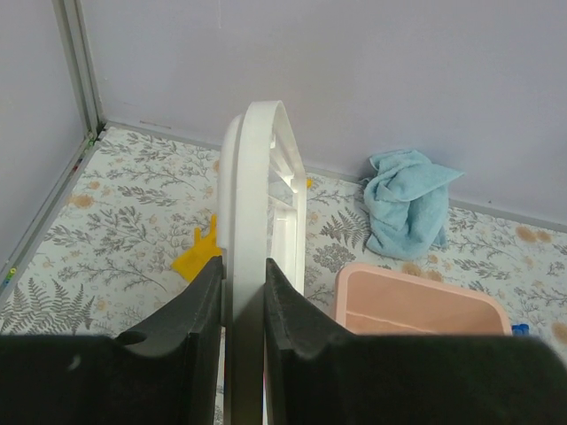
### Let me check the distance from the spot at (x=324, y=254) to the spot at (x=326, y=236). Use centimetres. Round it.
My estimate is 4 cm.

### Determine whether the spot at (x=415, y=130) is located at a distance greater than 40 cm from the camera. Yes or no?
Yes.

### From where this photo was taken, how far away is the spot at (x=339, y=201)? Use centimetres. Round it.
The depth is 74 cm.

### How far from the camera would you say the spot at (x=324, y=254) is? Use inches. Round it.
Roughly 26 in from the viewpoint.

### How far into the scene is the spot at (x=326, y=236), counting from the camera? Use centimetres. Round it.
Depth: 68 cm.

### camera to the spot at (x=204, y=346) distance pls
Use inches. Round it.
Somewhere near 3 in.

